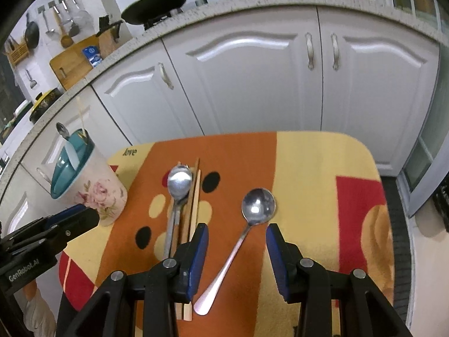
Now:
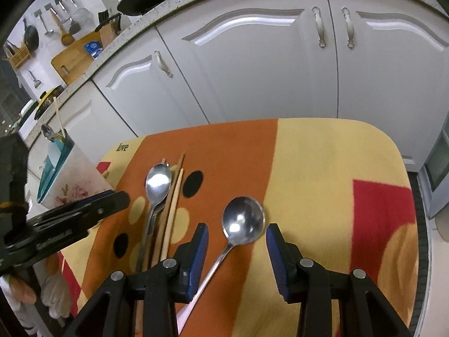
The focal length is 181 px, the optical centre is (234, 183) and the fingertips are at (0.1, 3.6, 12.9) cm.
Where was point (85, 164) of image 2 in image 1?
[104, 163]
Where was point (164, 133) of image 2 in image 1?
[174, 141]
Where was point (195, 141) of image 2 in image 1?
[207, 148]
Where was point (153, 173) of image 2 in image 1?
[174, 173]
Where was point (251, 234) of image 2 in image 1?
[267, 215]
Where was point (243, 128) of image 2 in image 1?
[249, 139]
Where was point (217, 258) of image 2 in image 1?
[239, 237]
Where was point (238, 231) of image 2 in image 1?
[258, 212]
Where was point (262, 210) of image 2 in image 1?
[273, 198]
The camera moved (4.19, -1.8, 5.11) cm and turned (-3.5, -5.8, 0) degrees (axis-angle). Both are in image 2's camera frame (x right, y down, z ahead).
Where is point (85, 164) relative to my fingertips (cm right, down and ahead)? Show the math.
Same point in image 1: (104, 163)
Lens distortion: too large to triangulate
Estimated depth ≈ 20.6 cm
Right of the camera ≈ -22.9 cm
Down from the camera ≈ -2.9 cm
From the fingertips = (right, down, depth) - fingertips = (-22.9, -2.9, 20.6) - (0.1, 3.6, 12.9) = (-23.0, -6.5, 7.7) cm
Between the fingers? no
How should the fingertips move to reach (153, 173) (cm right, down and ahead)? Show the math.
Same point in image 1: (174, 173)
Lens distortion: too large to triangulate
Estimated depth ≈ 21.1 cm
Right of the camera ≈ -10.2 cm
Down from the camera ≈ -1.2 cm
From the fingertips = (right, down, depth) - fingertips = (-10.2, -1.2, 21.1) - (0.1, 3.6, 12.9) = (-10.3, -4.8, 8.2) cm
Between the fingers? no
